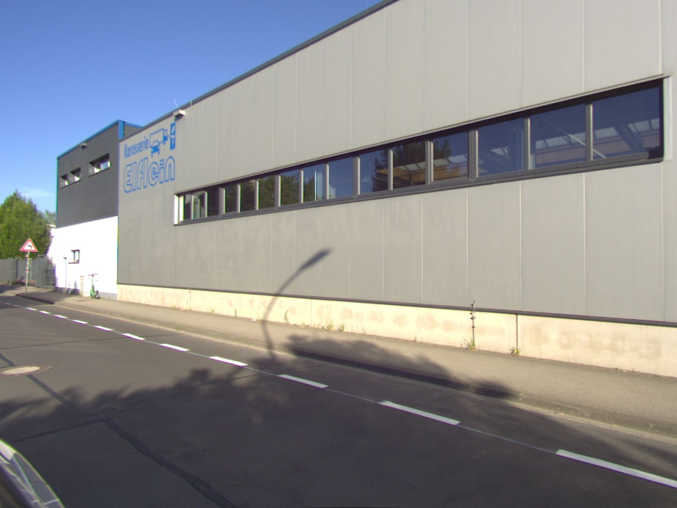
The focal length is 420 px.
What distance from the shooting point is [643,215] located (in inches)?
235

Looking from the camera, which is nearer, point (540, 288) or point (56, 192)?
point (540, 288)

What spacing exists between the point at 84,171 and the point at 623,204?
83.3 ft

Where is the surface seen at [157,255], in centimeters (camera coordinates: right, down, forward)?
(-719, 4, 1701)

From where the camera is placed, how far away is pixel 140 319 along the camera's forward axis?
1406 cm

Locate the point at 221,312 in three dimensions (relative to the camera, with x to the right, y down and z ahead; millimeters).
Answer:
(-3744, 1830, 13653)

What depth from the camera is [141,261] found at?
1795 cm

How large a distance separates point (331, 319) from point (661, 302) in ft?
21.5

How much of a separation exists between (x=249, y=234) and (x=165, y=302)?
600 centimetres

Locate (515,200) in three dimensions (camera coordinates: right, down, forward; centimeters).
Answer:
(308, -90, 724)

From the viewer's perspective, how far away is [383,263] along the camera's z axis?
30.2 feet

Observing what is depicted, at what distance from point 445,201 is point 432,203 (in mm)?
323

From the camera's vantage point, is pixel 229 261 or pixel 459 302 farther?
pixel 229 261

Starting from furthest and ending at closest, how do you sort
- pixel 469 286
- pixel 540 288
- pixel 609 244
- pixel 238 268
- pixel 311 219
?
pixel 238 268, pixel 311 219, pixel 469 286, pixel 540 288, pixel 609 244

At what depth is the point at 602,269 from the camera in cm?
630

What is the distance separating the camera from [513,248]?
23.7ft

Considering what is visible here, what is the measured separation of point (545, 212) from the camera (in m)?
6.89

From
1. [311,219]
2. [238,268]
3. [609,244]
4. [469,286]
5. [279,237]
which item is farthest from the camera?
[238,268]

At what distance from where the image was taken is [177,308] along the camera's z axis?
15.7 m

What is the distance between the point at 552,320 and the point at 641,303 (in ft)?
4.10

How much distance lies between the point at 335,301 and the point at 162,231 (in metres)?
9.69

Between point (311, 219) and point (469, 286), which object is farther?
point (311, 219)

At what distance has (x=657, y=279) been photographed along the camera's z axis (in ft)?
19.2
